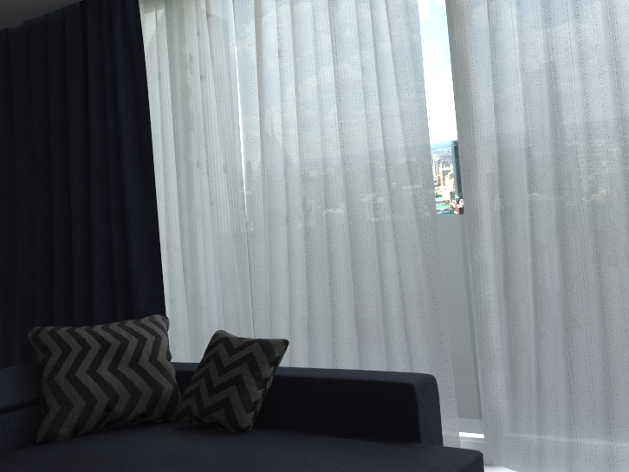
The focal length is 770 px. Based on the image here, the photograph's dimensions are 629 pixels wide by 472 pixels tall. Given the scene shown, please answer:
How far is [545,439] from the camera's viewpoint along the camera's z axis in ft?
10.1

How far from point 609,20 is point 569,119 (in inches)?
16.0

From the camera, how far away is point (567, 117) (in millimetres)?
2942

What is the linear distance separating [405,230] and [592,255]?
85 cm

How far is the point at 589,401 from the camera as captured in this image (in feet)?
9.76

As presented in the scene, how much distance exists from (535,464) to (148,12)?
10.3 ft

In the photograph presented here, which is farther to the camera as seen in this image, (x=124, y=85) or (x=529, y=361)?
(x=124, y=85)

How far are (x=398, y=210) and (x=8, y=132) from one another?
9.81 feet

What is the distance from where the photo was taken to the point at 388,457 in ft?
8.28

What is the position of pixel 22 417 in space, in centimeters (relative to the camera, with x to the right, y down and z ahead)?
(-115, 70, 314)

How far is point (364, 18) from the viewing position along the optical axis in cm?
353

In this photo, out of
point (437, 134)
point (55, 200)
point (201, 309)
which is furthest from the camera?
point (55, 200)

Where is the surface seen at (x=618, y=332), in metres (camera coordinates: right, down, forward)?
(1.15, 0.37, 2.89)

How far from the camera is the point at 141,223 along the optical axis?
173 inches

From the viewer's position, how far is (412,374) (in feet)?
9.38

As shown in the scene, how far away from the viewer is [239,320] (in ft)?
13.4

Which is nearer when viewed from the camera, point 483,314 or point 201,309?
point 483,314

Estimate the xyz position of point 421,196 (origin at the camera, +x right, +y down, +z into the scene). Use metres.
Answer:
(0.48, -0.18, 3.40)

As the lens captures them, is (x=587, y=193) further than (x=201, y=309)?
No

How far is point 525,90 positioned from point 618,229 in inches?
25.9

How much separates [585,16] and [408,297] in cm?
141

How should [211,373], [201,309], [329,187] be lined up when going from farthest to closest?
[201,309] → [329,187] → [211,373]

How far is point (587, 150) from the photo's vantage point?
2890 millimetres
